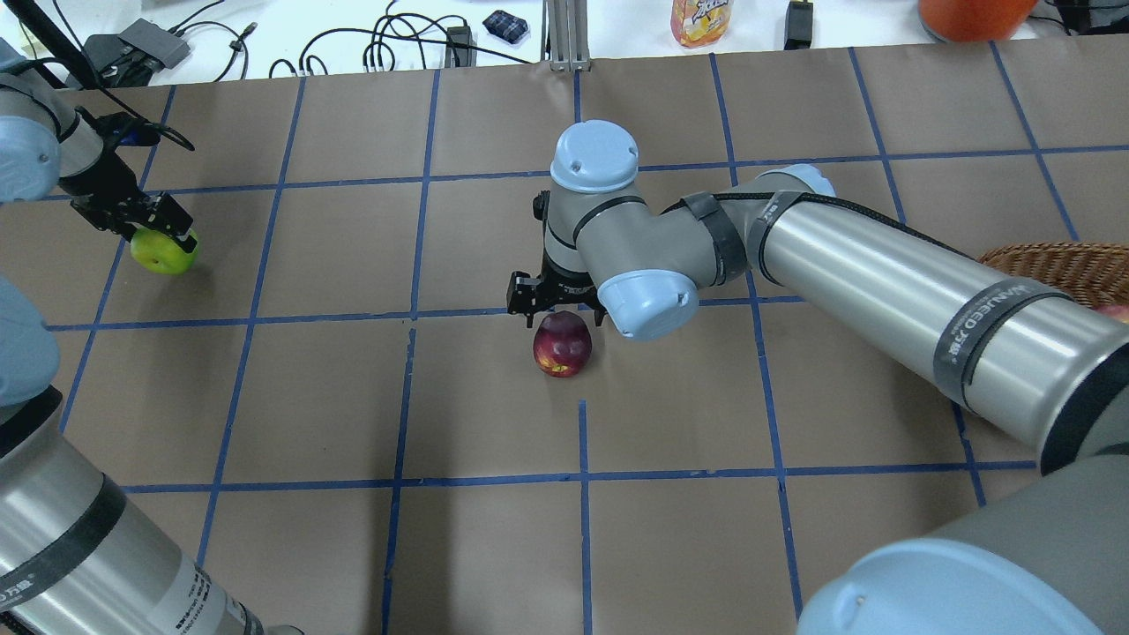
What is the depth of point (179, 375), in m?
0.874
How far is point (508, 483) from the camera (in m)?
0.786
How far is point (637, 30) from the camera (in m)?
1.212
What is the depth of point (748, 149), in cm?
98.5
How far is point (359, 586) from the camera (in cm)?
74.5
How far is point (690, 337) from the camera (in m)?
0.858
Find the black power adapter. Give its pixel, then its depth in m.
(467, 56), 1.166 m
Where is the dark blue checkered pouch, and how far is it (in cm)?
(511, 28), 121.0 cm
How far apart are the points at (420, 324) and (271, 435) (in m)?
0.246
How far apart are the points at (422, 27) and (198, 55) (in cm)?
46.1
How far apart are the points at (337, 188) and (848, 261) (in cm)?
82.2
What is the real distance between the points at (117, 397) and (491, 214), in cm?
58.9
